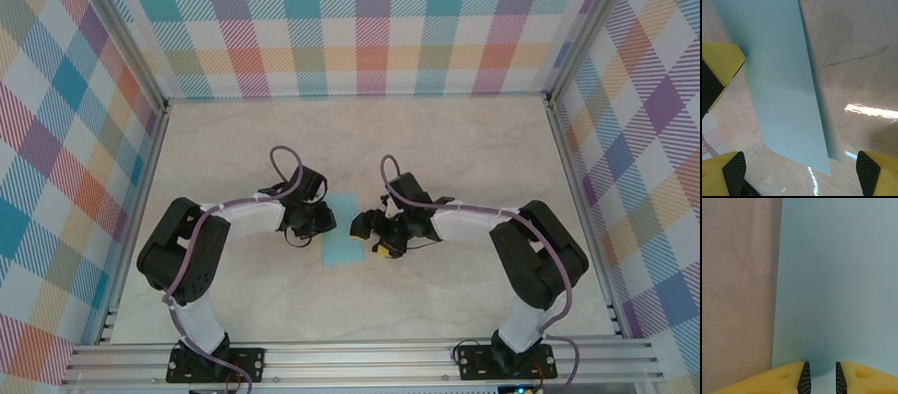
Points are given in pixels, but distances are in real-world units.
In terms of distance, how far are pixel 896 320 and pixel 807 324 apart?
4.0 cm

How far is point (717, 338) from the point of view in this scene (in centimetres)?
8.1

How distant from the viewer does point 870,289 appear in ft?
0.310

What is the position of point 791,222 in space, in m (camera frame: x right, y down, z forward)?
(-0.003, -0.023, 0.078)

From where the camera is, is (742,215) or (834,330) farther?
(834,330)

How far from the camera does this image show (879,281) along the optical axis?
0.312 feet

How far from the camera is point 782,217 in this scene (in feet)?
0.254

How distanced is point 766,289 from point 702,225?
0.026 meters

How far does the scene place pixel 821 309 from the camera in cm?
9.0

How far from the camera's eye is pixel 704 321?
7.9cm

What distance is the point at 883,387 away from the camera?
0.069 m

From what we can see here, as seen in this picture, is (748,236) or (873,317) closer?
(748,236)

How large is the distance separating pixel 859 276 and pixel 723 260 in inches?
1.85

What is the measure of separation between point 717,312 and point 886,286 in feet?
0.203

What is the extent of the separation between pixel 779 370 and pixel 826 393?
2.9cm

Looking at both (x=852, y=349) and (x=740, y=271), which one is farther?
(x=852, y=349)

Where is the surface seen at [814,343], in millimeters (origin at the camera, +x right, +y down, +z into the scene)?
(5, 17, 93)

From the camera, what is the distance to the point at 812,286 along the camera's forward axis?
8.7 centimetres

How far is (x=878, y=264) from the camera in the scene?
9.3 cm

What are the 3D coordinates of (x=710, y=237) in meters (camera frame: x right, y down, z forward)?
(-0.025, -0.017, 0.072)

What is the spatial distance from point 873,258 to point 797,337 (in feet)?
0.130
